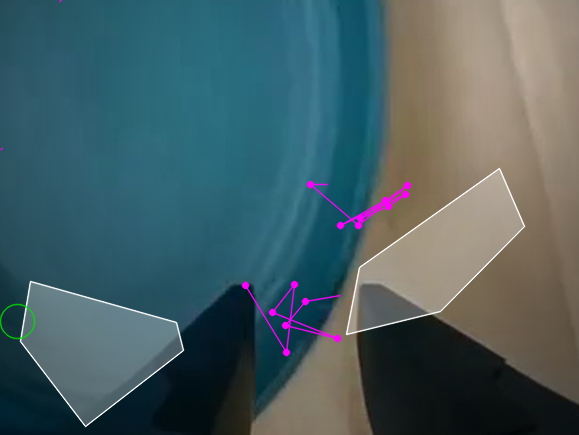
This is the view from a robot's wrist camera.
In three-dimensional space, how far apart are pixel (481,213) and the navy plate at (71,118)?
10.4 centimeters

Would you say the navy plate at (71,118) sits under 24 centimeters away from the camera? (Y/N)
Y

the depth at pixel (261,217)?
14.0 centimeters

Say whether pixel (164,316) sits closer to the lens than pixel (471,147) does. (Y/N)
N

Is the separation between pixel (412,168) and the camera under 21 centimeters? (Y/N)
Y

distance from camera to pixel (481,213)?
12.8 centimeters

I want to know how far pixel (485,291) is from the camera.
13.0 centimeters

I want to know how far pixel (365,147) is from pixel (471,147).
2.1 centimeters

